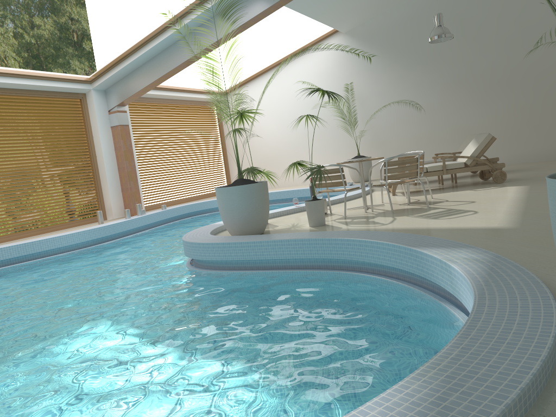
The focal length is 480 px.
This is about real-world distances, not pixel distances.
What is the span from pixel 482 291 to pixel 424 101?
11.1m

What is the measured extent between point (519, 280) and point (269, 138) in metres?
12.9

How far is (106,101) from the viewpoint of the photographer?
1145cm

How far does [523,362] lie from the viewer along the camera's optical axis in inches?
65.5

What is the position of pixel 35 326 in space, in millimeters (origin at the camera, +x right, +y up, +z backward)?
(-2101, -1021, -4163)

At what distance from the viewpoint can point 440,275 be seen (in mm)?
3313

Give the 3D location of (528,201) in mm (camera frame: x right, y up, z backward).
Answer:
(2975, 81, -5730)

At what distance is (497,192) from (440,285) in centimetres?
424

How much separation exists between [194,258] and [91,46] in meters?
20.0

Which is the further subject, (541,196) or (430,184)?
(430,184)

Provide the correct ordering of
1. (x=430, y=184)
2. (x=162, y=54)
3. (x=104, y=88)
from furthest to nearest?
(x=104, y=88)
(x=162, y=54)
(x=430, y=184)

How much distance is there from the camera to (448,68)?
1233 centimetres

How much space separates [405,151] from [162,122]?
686 cm

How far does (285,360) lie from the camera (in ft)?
9.06

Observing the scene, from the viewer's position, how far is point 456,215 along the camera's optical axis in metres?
5.41

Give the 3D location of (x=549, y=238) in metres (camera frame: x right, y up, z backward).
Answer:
(2.12, -0.23, -3.77)

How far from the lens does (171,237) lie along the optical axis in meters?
8.89

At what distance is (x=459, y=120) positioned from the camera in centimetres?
1241

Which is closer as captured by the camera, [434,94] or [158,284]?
[158,284]

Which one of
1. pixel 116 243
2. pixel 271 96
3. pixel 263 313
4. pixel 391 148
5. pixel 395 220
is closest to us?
pixel 263 313

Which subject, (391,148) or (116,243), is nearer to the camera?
(116,243)

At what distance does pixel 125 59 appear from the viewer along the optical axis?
10473 millimetres

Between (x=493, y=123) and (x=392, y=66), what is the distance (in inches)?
119
